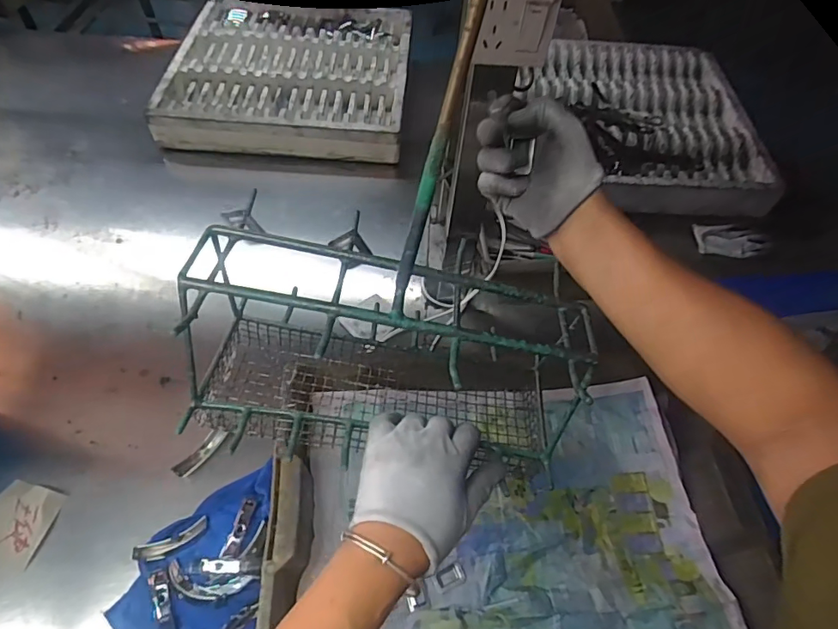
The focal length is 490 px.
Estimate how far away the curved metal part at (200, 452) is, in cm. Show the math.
Edges: (177, 476), (225, 431)
True size ≈ 9.9 cm
Size in pixels = sqrt((225 - 177)^2 + (476 - 431)^2) = 66 px
Distance from the camera = focal length * true size / size in pixels = 490 * 9.9 / 66 = 73.5 cm
